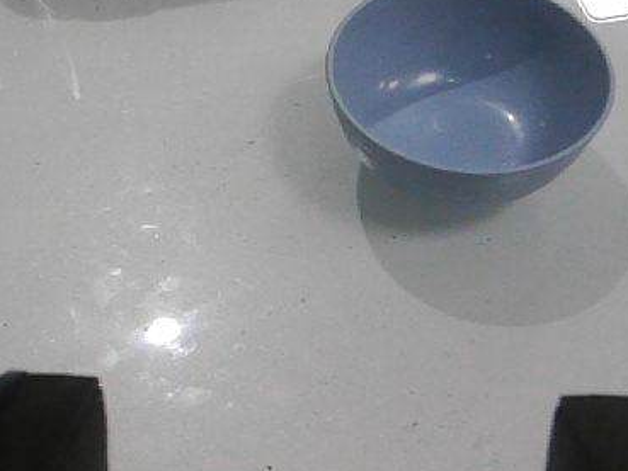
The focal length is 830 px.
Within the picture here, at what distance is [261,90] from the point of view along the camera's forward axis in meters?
0.464

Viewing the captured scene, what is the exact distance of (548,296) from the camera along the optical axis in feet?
1.247

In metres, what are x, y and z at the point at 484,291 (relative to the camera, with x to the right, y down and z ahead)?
(0.079, 0.026, 0.383)

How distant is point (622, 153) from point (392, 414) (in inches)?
7.60

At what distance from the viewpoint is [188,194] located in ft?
1.377

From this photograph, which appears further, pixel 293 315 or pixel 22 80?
pixel 22 80

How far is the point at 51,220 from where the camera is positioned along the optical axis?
1.350ft

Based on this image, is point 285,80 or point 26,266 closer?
point 26,266

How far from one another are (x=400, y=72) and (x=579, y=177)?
10.8cm

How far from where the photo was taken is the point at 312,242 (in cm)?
40.1

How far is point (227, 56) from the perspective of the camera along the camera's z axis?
48.0 cm

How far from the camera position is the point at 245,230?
405mm

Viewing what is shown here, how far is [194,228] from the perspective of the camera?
0.406m

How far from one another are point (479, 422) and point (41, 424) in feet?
0.895

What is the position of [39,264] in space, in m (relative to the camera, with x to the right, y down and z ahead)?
(-0.128, 0.014, 0.396)

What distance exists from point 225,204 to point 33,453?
0.326m

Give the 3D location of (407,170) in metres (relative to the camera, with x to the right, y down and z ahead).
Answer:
(0.041, -0.028, 0.366)

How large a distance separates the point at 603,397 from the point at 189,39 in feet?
1.386

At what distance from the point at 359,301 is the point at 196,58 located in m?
0.186

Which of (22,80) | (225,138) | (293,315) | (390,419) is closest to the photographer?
(390,419)

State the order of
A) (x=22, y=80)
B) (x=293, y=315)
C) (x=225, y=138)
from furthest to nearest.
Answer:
(x=22, y=80), (x=225, y=138), (x=293, y=315)

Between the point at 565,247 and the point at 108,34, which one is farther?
the point at 108,34

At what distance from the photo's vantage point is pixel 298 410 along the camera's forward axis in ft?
1.144
